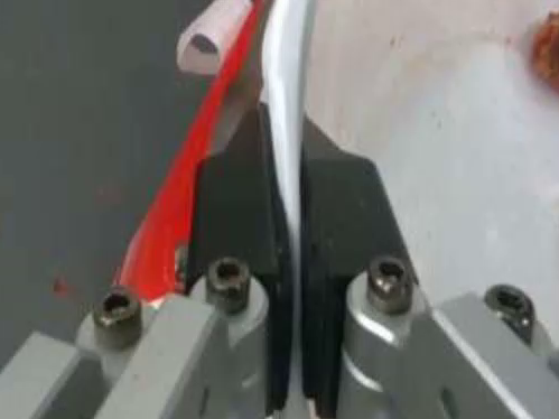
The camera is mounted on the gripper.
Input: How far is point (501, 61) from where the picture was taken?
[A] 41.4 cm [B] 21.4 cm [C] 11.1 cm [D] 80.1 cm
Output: B
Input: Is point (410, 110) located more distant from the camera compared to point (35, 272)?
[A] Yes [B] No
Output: B
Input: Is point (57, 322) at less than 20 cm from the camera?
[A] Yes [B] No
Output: B
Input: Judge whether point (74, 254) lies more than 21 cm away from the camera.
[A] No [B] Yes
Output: B
